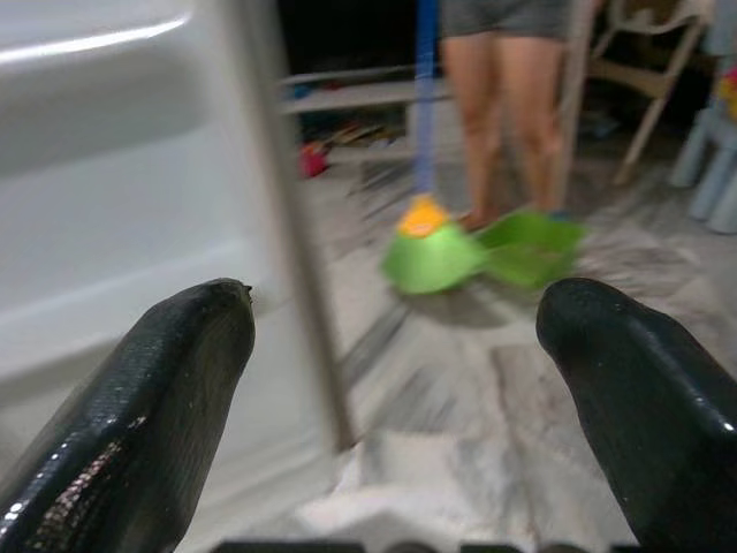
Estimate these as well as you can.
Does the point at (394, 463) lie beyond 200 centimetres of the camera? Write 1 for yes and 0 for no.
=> 0
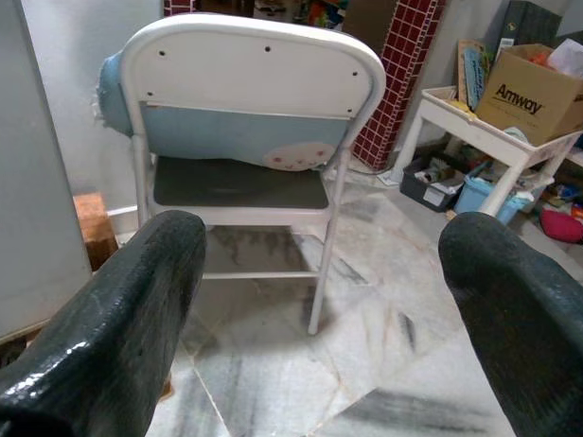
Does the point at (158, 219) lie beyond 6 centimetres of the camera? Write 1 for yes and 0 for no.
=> 1
